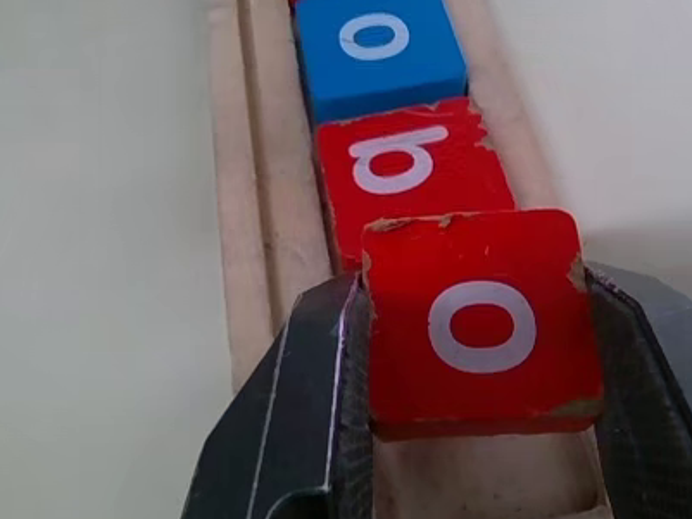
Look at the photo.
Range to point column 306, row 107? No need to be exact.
14 centimeters
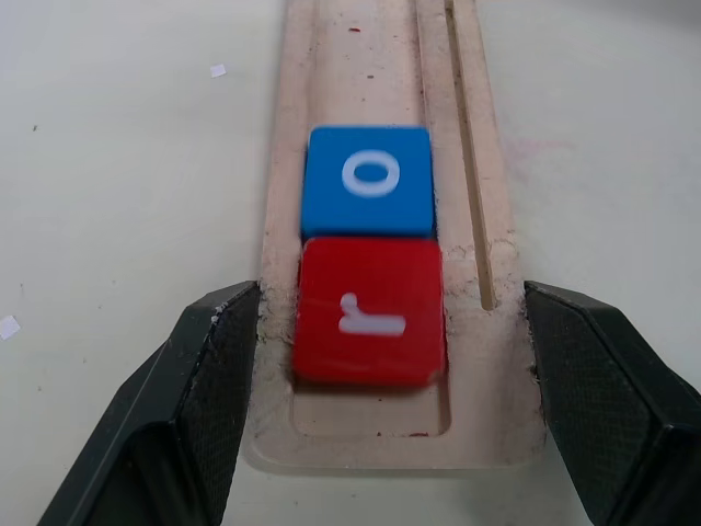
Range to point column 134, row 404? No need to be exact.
6 centimeters
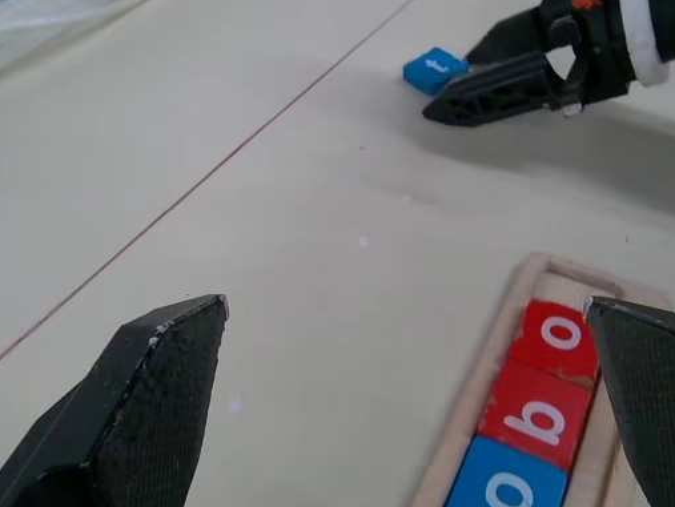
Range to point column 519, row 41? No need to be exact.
27 centimeters
